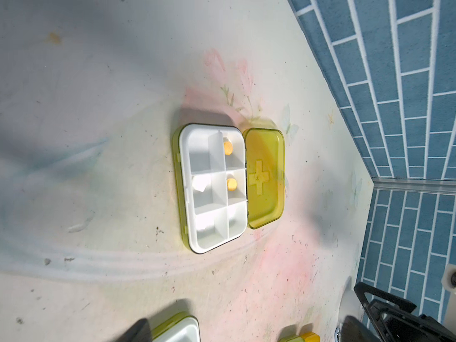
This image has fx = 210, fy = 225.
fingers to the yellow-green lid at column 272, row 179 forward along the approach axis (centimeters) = 18.1
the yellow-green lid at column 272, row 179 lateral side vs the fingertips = right
